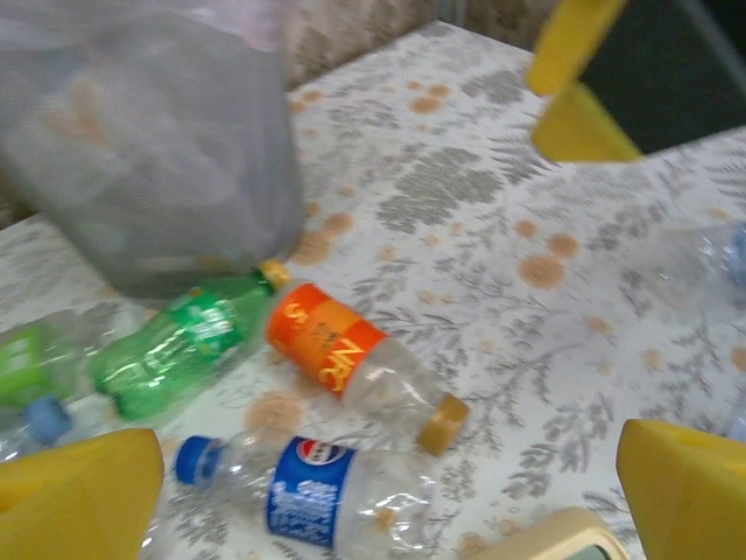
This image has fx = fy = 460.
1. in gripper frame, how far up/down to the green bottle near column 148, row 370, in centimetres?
Down by 12.3 centimetres.
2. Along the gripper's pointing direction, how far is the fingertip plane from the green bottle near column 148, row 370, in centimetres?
18.8 centimetres.
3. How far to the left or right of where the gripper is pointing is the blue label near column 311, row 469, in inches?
Left by 1.5 inches.
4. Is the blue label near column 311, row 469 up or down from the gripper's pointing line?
Down.
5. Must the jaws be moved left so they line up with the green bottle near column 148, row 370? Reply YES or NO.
YES.
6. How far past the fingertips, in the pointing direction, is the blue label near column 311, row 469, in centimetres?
11.3 centimetres.
